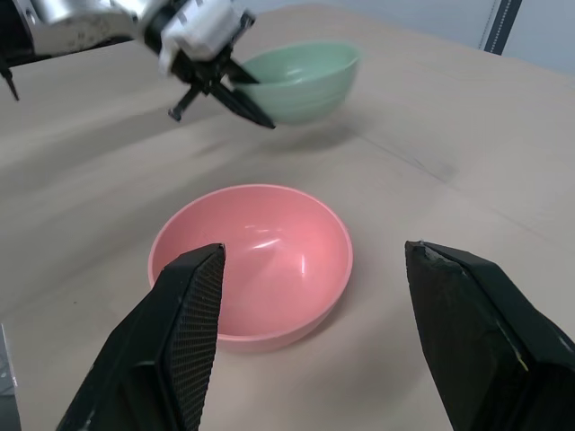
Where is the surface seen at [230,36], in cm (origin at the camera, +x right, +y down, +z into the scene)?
(-4.3, -14.6, 28.7)

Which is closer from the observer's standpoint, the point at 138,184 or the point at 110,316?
the point at 110,316

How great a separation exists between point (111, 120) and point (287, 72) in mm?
229

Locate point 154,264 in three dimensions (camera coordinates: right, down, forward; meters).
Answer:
(-0.080, 0.031, 0.221)

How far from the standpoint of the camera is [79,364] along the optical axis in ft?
0.752

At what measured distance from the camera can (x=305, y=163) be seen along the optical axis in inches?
14.94

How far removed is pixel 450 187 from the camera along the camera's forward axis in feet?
1.159

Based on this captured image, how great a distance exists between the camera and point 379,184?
35.7 centimetres

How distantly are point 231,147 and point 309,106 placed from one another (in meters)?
0.102

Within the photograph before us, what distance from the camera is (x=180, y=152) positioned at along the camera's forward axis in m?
0.398

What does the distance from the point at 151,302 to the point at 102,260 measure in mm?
253

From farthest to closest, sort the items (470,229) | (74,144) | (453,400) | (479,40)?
(479,40) → (74,144) → (470,229) → (453,400)

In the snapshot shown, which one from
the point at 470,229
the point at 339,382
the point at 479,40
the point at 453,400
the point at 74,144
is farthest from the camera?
the point at 479,40

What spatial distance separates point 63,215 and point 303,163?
23.8 cm

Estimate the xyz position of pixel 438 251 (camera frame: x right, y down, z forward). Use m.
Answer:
(0.038, 0.009, 0.085)

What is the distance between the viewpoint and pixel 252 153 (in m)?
0.393

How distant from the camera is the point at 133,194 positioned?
347 mm

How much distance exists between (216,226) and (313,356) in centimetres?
11.6

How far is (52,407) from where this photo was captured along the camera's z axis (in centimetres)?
20.9

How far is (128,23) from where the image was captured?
295mm

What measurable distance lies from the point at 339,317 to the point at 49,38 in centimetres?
31.2

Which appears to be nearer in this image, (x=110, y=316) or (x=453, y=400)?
(x=453, y=400)
